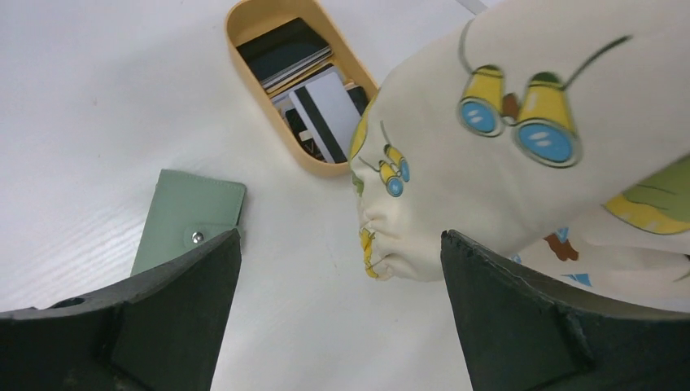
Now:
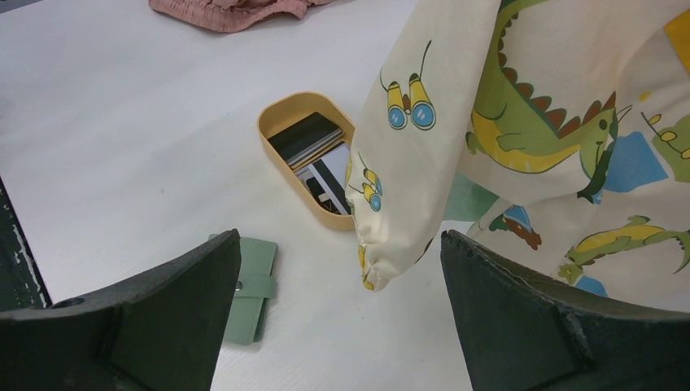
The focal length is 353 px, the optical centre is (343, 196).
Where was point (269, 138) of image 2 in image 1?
[239, 46]
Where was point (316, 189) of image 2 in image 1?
[296, 124]
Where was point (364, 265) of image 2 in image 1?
[367, 249]
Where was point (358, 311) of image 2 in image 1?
[334, 268]
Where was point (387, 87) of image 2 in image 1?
[474, 67]
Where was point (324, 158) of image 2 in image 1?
[308, 85]
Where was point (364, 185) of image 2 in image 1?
[381, 163]
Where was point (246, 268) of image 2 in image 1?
[210, 216]
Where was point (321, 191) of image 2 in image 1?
[303, 128]
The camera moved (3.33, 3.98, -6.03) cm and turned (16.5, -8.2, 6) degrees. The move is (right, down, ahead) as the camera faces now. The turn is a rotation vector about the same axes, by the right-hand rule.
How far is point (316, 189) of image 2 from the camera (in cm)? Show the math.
Match in image 1: (296, 124)
Lens distortion: small
Without the rotation = (296, 124) rotated by (-16.5, 8.2, -6) degrees = (346, 229)
Shift in y = 229 - 189 = 40 px
Pixels from centre = 229 - 196 = 33 px
Depth = (focal length * move down - pixels from centre * move ahead) / shift = (353 * 3.98 - 33 * (-6.03)) / 40 = (1404.94 - (-198.99)) / 40 = 1603.93 / 40 = 40.1 cm
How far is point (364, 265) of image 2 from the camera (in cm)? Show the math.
Match in image 1: (367, 249)
Lens distortion: small
Without the rotation = (367, 249) rotated by (-16.5, 8.2, -6) degrees = (435, 357)
Shift in y = 357 - 265 = 92 px
Pixels from centre = 357 - 196 = 161 px
Depth = (focal length * move down - pixels from centre * move ahead) / shift = (353 * 3.98 - 161 * (-6.03)) / 92 = (1404.94 - (-970.83)) / 92 = 2375.77 / 92 = 25.8 cm
